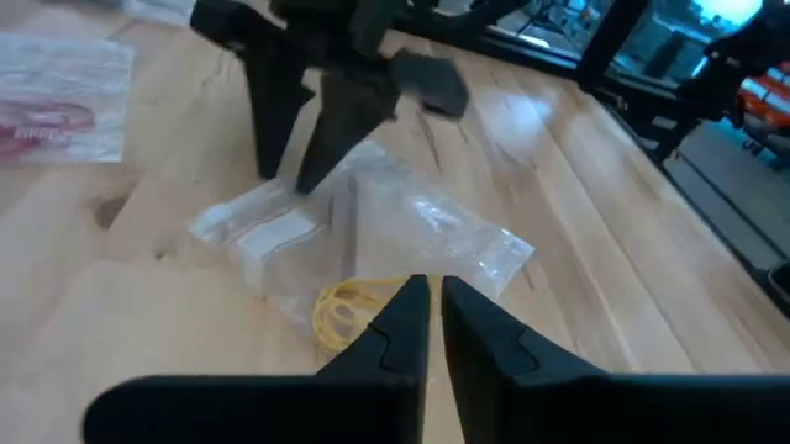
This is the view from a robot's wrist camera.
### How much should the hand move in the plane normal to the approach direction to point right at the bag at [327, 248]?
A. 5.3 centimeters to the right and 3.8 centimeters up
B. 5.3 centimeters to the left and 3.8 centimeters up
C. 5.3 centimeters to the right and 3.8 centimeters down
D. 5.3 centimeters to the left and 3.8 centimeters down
D

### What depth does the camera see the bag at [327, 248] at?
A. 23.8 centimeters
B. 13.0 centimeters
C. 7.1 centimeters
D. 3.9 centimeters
A

